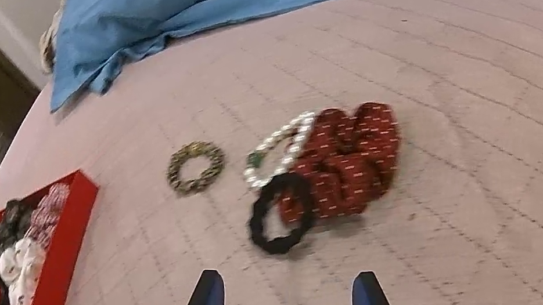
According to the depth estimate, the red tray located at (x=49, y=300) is 272 millimetres from the camera.
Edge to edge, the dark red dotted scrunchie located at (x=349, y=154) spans 72 millimetres.
